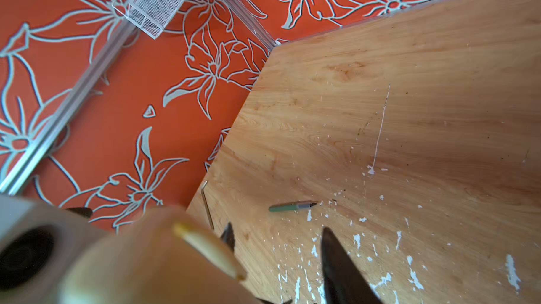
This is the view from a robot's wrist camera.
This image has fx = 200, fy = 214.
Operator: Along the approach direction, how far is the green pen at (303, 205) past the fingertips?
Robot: That'd be 226 mm.
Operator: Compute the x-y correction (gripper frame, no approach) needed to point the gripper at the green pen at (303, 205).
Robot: It's 54 mm right and 226 mm down in the gripper's frame.
